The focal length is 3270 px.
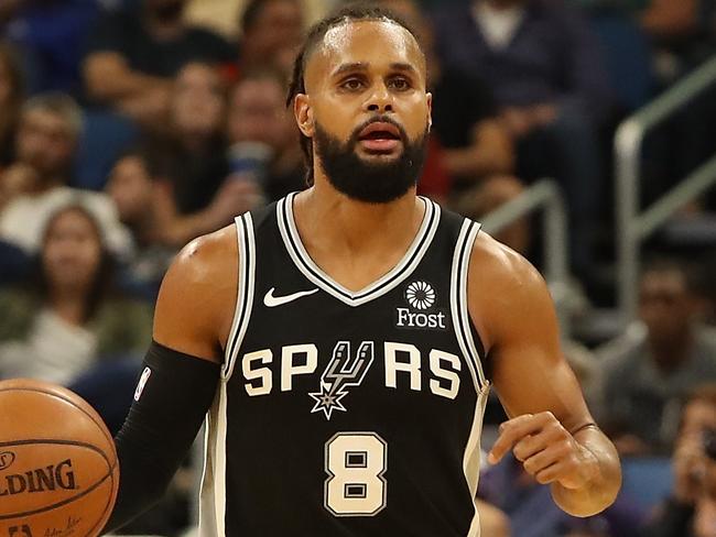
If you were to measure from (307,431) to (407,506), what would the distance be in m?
0.26

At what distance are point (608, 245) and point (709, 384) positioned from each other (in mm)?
4087

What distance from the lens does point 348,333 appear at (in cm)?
700

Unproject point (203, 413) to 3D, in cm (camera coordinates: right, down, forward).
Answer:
(-35, 32, 730)

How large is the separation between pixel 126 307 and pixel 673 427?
8.05 feet

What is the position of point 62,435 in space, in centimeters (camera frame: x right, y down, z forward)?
(-61, 34, 676)

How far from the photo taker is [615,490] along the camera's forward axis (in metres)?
6.98

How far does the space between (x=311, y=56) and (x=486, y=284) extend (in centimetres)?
66

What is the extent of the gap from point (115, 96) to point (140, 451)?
443 inches

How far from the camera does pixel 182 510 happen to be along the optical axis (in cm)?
1260

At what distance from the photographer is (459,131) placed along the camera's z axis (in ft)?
56.4

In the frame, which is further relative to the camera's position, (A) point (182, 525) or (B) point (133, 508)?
(A) point (182, 525)

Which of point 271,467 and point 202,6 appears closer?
point 271,467

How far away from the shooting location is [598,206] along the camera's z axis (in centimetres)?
1789

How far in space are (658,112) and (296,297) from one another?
9.07 meters

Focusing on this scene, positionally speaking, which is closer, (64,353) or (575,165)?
(64,353)

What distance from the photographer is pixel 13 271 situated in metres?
14.4

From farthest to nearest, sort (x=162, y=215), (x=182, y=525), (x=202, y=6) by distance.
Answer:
(x=202, y=6)
(x=162, y=215)
(x=182, y=525)

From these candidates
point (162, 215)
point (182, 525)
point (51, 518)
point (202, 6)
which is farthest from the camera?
point (202, 6)

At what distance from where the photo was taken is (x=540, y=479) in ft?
21.3

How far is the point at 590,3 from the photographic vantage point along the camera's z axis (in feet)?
65.7

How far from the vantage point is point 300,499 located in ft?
22.7

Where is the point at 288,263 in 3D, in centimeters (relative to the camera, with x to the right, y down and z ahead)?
(-15, -1, 722)
